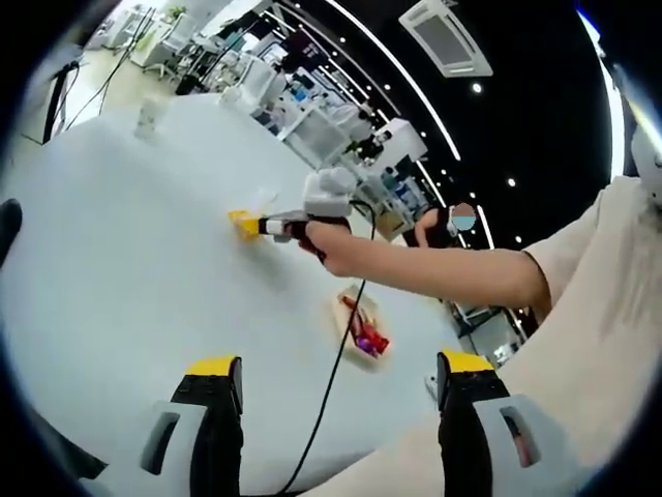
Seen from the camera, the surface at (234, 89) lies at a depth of 65.2 centimeters.
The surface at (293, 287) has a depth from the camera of 41.4 centimeters.
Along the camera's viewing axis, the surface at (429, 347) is 86.4 centimeters out.
